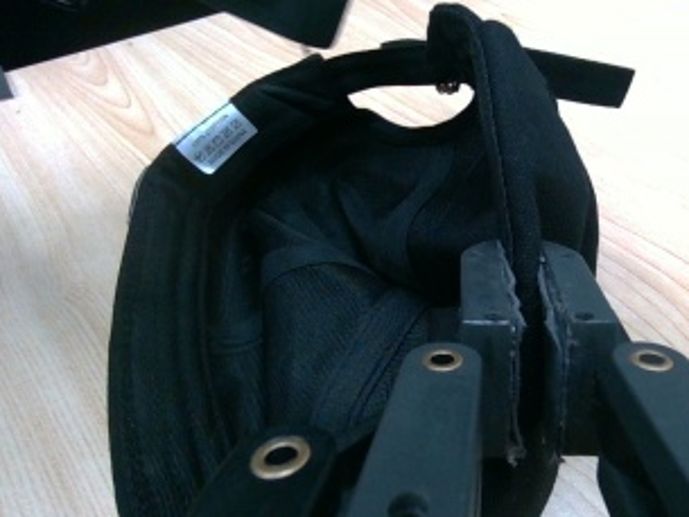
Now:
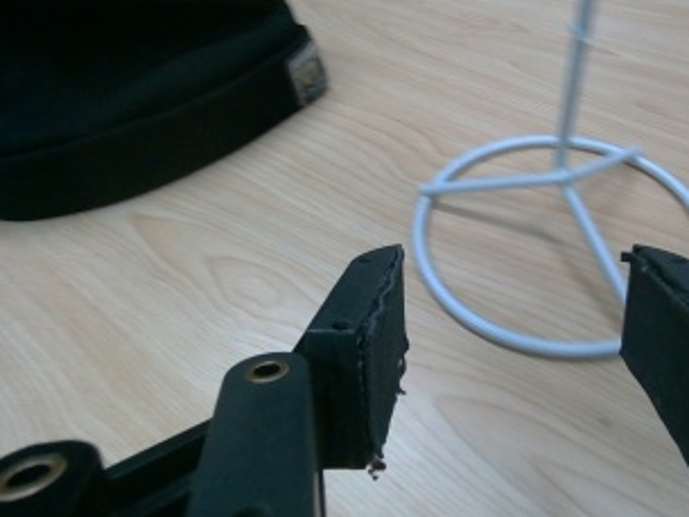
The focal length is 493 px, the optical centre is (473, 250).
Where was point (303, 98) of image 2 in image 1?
hidden
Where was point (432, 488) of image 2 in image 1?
out of view
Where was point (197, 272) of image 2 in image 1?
hidden
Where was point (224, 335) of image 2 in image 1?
out of view
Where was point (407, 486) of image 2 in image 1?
out of view
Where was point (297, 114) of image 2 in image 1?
hidden
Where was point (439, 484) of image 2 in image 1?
out of view
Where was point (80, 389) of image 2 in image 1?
out of view
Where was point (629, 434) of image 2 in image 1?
out of view
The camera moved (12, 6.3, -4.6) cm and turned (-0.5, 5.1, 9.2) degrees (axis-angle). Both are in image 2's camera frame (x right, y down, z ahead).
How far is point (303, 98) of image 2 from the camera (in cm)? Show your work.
Same point in image 1: hidden, so can't triangulate
Estimated depth ≈ 30.0 cm
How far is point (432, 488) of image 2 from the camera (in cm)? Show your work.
Same point in image 1: out of view, so can't triangulate
Estimated depth ≈ 15.4 cm
